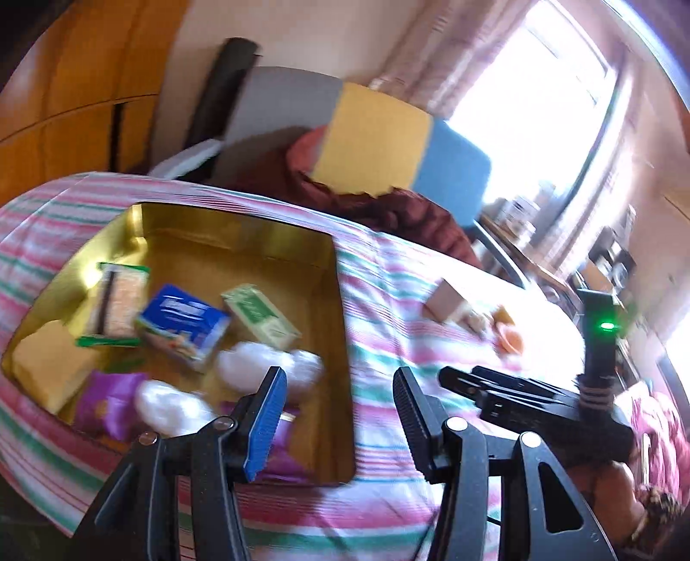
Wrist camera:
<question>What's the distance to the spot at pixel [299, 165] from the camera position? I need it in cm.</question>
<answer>The depth is 71.6 cm.</answer>
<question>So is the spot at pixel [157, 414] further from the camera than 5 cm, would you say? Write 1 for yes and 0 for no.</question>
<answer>1</answer>
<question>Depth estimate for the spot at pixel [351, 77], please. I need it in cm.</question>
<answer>I'd say 86.3 cm.</answer>
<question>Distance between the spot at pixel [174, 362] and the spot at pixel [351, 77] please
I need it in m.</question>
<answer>Approximately 1.257 m.</answer>
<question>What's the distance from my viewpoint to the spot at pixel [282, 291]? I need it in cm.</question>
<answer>About 29.0 cm from the camera.</answer>
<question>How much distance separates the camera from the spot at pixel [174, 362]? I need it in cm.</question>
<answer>Depth: 18.4 cm.</answer>
